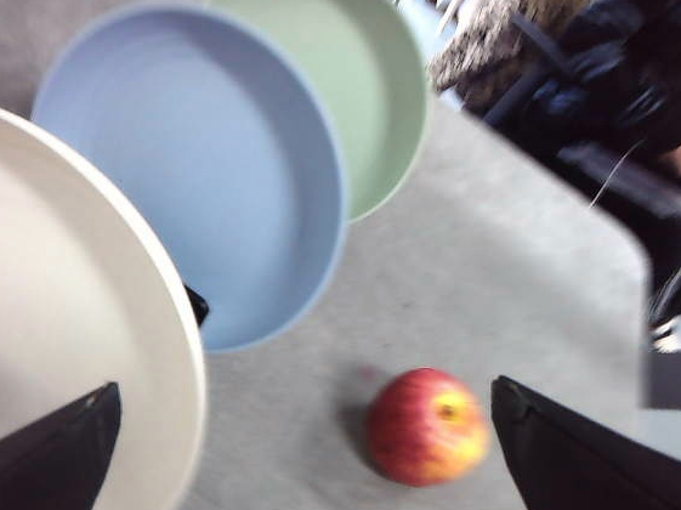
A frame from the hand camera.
- finger alignment to the apple: 2.9 inches right / 5.2 inches down.
- sensor-to-blue plate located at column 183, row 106 distance: 12.7 inches.
- finger alignment to the blue plate: 2.8 inches left / 2.3 inches up.
- forward reach from the jaw tips to the apple: 7.0 inches.
